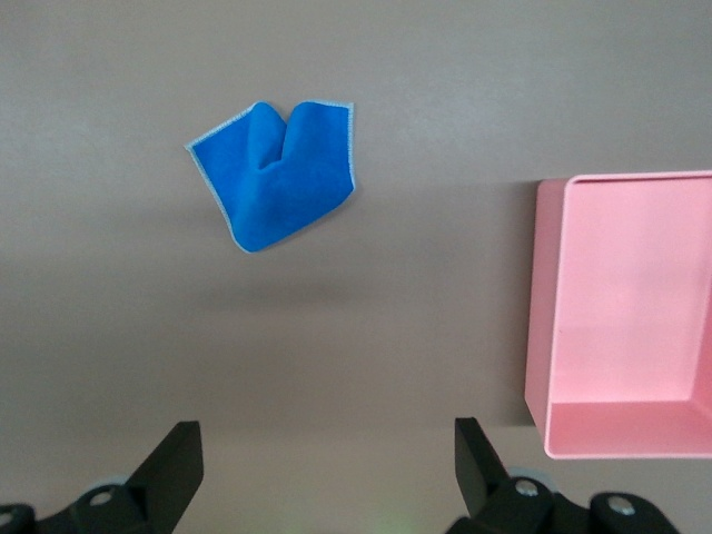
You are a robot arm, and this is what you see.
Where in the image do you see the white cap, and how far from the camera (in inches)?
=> Can't see any white cap
Work out how far the point at (253,86) is from the camera's viewpoint.
=> Approx. 19.7 in
Give a pixel on a pink bin, and its distance along the optical axis in inches.
=> (540,300), 20.1 in
